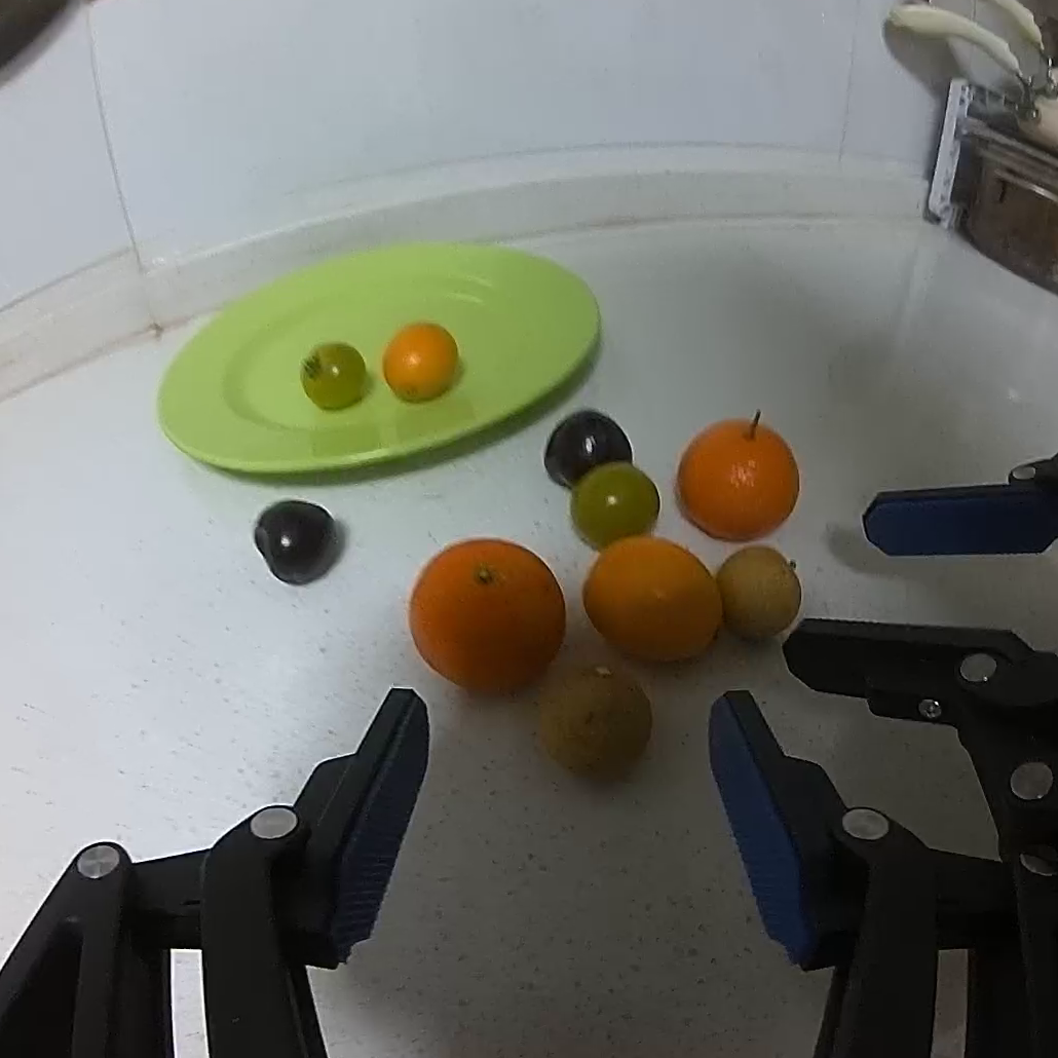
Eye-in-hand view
To set a sponge in the opposite half of the image from the part of the green plate @ x=235, y=408, should the robot put it in the left or right half? right
A puck slides from the green plate @ x=235, y=408 horizontally toward the left border of the image. Will it go over the image's central vertical line? no
